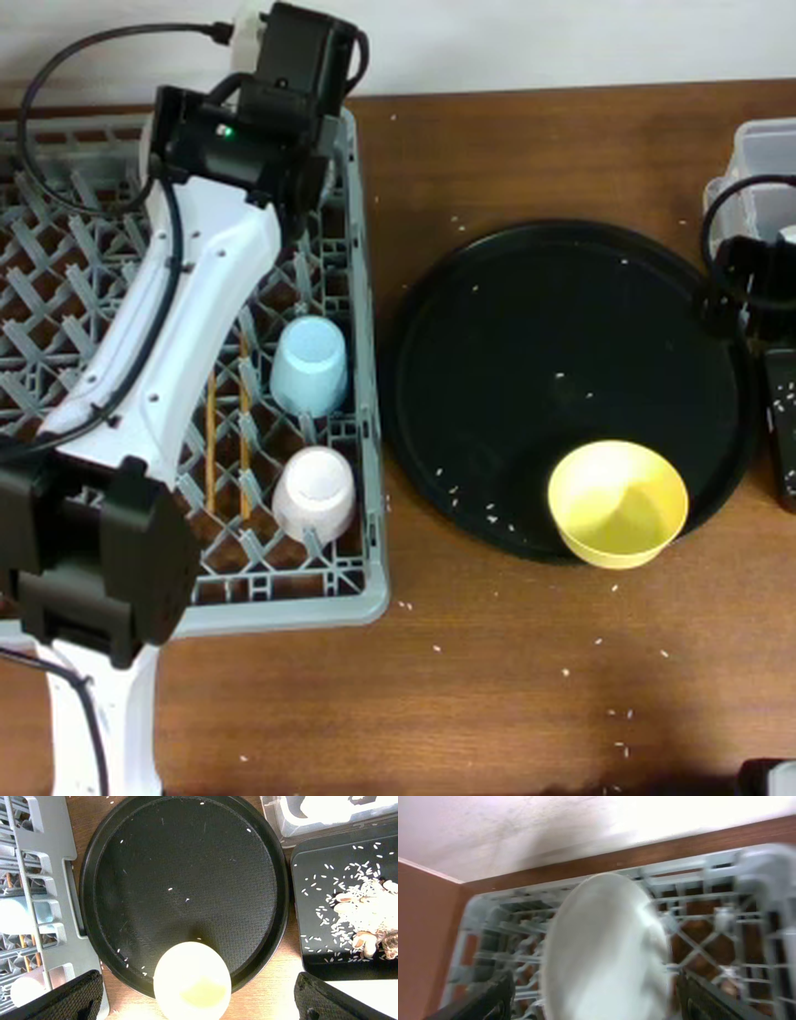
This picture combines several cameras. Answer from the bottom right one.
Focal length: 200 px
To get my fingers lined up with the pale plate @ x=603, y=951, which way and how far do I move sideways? Maybe 0.7cm to the right.
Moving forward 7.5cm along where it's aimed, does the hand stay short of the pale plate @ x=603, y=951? yep
